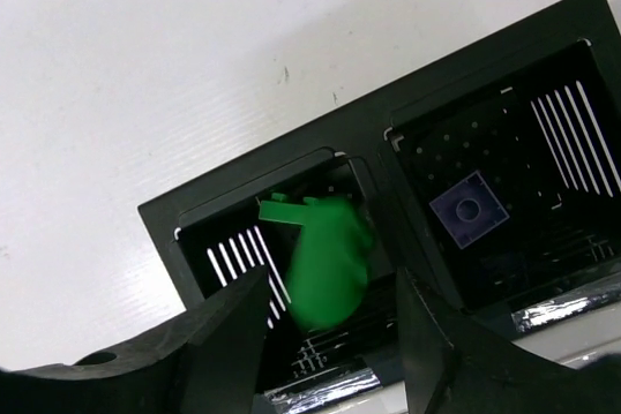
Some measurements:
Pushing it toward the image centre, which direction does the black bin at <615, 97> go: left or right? left
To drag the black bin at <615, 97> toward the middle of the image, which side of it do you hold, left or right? left
